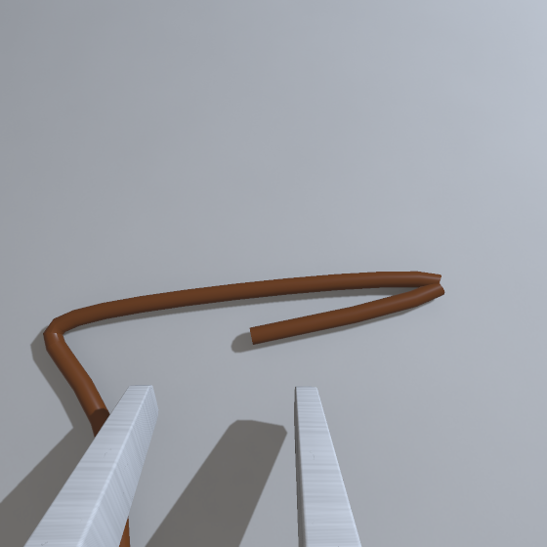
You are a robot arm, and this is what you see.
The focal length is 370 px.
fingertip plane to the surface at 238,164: 7 cm
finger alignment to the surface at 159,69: 4 cm left / 8 cm up
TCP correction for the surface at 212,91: 1 cm left / 7 cm up
